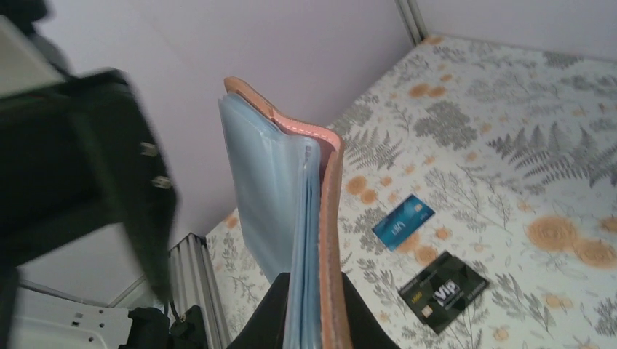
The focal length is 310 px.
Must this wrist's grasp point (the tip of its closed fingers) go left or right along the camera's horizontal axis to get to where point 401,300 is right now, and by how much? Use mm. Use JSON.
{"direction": "right", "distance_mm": 117}

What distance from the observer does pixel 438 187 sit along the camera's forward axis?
470 mm

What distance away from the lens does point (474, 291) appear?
36.3 centimetres

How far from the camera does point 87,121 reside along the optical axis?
113 millimetres

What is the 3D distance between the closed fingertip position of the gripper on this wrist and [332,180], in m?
0.03

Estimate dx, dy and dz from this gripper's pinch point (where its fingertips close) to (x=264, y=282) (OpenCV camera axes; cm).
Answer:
(-8.1, 15.0, 45.0)

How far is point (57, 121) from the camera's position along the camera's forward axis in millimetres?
117

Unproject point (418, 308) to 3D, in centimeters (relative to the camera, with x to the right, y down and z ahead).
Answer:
(13.4, 16.2, 38.4)

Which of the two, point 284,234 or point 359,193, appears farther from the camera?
point 359,193

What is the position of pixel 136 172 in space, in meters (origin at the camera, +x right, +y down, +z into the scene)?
(-0.064, -0.002, 0.115)

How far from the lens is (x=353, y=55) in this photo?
71.0cm

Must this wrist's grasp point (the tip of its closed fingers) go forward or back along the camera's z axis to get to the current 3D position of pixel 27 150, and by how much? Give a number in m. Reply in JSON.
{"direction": "forward", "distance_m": 0.022}

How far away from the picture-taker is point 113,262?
2.334 feet

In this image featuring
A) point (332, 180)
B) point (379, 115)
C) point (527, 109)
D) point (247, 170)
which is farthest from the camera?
point (379, 115)

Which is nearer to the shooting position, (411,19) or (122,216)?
(122,216)

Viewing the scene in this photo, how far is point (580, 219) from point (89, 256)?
2.837 ft

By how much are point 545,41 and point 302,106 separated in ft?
1.50

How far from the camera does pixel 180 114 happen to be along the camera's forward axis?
0.62 meters

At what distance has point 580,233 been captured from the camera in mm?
341

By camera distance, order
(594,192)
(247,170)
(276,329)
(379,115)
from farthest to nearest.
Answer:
(379,115)
(594,192)
(247,170)
(276,329)

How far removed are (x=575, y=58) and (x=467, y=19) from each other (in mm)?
207

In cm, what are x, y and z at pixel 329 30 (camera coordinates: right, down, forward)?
(4.1, -31.3, 66.1)

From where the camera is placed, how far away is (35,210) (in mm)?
133

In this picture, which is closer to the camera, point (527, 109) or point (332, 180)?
point (332, 180)

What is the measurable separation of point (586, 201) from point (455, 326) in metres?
0.21

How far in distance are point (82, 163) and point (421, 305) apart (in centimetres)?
38.2

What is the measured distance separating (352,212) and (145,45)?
1.513ft
